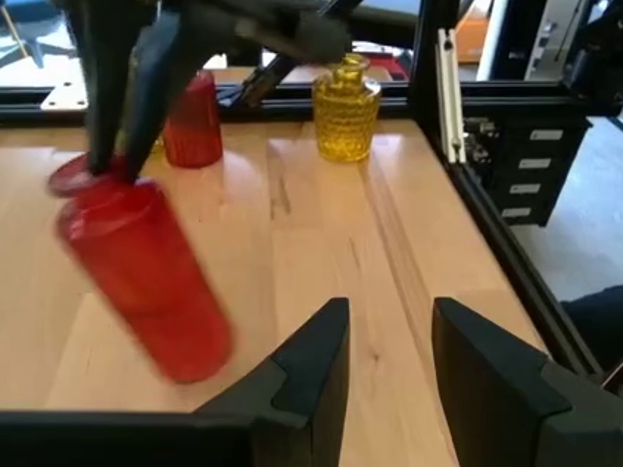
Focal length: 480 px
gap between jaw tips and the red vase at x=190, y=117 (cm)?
40.9 cm
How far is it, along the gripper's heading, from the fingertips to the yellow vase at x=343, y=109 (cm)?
40.3 cm
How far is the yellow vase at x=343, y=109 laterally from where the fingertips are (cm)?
1.2 cm left
